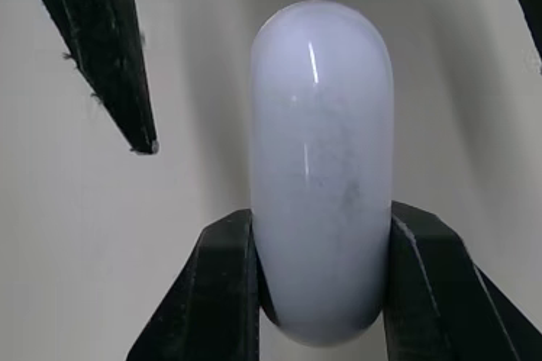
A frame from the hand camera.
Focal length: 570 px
Input: Roughly how long would you say the case is? I need it in cm. Round it. Don't use digits.
Output: five centimetres
Input: For a two-finger grasp, how wide is the case? I need it in cm. Round it. Don't use digits.
Output: two centimetres
